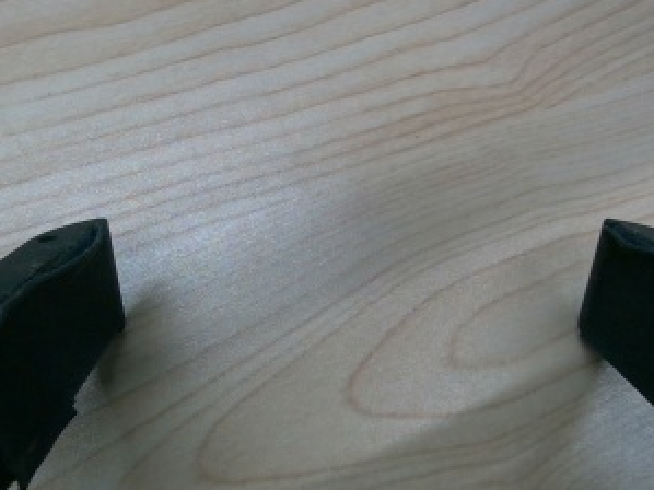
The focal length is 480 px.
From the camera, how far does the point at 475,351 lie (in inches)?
4.14

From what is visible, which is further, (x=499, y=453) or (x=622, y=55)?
(x=622, y=55)

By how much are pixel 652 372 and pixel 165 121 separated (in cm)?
11.7

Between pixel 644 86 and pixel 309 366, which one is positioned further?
pixel 644 86

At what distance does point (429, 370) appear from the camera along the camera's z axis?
0.103 meters

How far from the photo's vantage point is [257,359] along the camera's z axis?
10.3cm

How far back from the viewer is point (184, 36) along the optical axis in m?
0.133

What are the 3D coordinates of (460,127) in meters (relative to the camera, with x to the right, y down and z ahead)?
(0.035, -0.030, 0.124)

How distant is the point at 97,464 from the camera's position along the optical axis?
0.094 metres

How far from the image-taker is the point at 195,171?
11.7cm

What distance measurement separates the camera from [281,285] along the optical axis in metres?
0.109

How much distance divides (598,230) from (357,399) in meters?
0.071

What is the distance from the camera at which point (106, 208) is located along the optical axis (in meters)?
0.113

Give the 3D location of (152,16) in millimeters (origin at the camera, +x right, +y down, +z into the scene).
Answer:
(-50, -65, 135)

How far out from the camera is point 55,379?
68 millimetres

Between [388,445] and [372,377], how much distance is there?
0.046ft

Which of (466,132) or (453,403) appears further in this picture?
(466,132)

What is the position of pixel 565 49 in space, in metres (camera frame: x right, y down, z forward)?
(0.067, -0.055, 0.135)

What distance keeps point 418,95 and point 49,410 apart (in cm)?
10.9

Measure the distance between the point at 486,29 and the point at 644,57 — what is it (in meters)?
0.045

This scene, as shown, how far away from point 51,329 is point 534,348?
9.5cm
